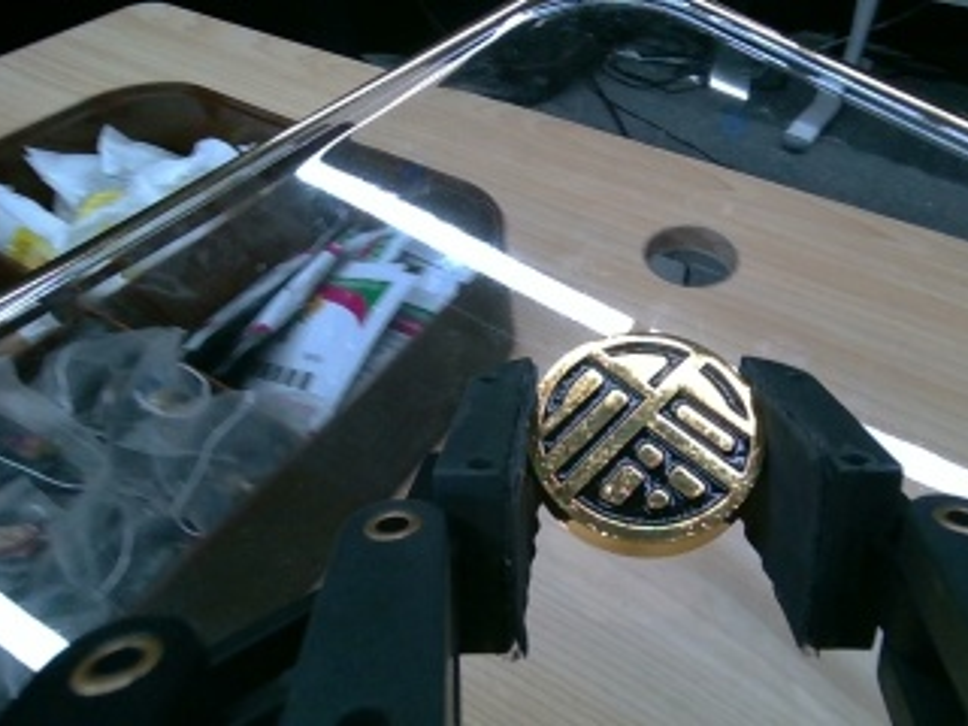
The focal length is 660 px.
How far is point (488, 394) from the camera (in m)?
0.090
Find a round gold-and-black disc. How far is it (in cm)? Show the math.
Pixel: (645, 425)
Edge pixels: (647, 337), (647, 555)
Apparent span = 555 - 337 = 218 px
Actual span ~ 3.1 cm
Distance = focal length * actual span / apparent span = 660 * 3.1 / 218 = 9.4 cm
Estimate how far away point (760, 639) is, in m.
0.222
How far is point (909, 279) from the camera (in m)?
0.338
